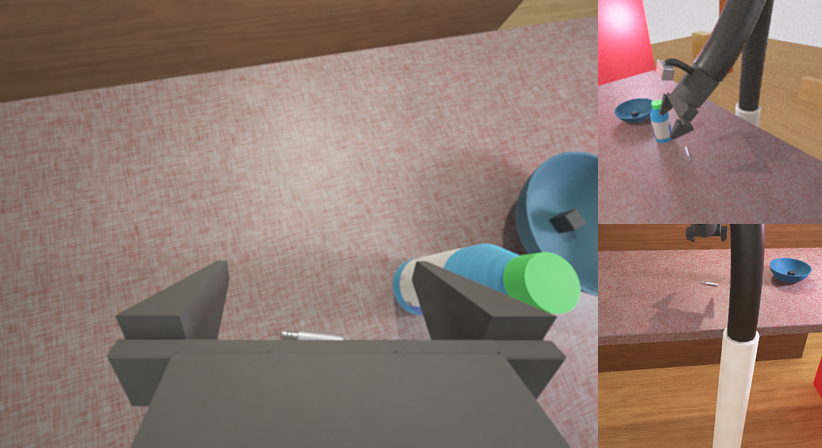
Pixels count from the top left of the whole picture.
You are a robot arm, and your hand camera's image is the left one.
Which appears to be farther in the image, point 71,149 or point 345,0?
point 345,0

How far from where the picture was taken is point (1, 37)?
1.332 ft

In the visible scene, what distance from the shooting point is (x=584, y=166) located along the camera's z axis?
27.1cm

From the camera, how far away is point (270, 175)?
268 millimetres

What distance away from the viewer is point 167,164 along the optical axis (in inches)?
10.20

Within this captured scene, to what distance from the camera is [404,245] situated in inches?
10.46

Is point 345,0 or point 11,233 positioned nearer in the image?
point 11,233

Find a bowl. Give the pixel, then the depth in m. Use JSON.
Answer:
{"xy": [556, 197], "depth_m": 0.292}

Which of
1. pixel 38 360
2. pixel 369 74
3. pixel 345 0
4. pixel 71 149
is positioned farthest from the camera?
pixel 345 0

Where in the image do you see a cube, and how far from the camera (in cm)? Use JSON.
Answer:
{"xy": [567, 221], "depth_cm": 27.0}

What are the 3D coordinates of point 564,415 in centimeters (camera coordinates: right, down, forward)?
(23.6, 17.1, 24.4)

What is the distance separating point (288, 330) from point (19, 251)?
0.765 ft

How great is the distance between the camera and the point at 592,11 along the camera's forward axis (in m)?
1.582

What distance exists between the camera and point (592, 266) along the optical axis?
0.270 metres

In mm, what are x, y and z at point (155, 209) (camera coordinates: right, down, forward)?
(-130, -13, 248)

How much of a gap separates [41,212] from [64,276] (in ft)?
0.201

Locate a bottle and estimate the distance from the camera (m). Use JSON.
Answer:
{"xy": [501, 275], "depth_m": 0.151}

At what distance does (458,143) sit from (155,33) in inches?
19.93

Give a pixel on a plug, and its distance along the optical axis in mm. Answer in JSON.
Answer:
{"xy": [311, 335], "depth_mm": 230}

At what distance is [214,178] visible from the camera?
0.261 metres

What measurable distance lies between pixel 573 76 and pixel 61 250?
0.596 metres
